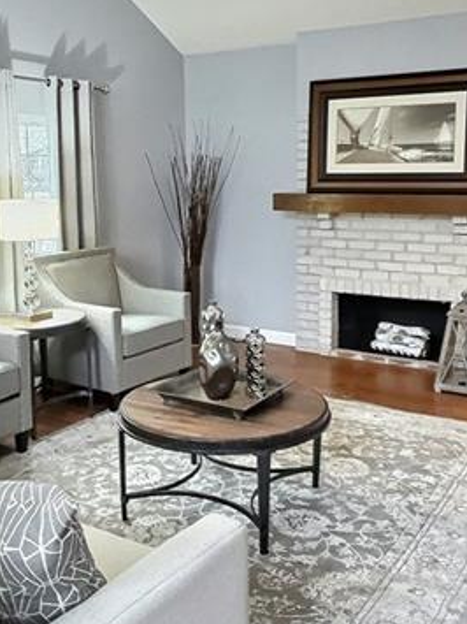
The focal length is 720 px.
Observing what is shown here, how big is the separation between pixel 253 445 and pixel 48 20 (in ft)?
11.0

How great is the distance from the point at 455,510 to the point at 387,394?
153 centimetres

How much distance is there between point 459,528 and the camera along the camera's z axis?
2865 mm

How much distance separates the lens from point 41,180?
15.4 feet

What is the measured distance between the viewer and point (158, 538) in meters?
2.77

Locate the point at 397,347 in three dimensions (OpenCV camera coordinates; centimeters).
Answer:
(117, 24, 523)

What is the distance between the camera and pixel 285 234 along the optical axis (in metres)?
5.65

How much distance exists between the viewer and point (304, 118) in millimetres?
5231

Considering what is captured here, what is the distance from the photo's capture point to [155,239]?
226 inches

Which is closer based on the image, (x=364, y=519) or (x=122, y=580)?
(x=122, y=580)

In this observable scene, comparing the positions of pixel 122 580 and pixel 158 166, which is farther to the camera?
pixel 158 166

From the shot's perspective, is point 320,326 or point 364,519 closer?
point 364,519

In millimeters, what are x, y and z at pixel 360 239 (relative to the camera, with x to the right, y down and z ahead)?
(922, -534, 5239)

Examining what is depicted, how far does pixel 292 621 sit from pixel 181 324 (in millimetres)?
2569

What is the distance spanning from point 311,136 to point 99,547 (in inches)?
158

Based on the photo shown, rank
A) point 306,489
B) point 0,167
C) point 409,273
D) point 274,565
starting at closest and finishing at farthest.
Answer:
point 274,565 < point 306,489 < point 0,167 < point 409,273

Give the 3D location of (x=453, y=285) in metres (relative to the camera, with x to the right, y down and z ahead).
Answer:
(1.48, -0.19, 4.89)

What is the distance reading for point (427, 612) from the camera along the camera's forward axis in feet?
7.74

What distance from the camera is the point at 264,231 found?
5.75 m

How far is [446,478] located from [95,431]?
1.81 m

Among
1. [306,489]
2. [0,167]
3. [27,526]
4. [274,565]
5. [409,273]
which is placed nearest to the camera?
[27,526]

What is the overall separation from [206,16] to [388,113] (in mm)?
1552

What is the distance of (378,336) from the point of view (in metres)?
5.34
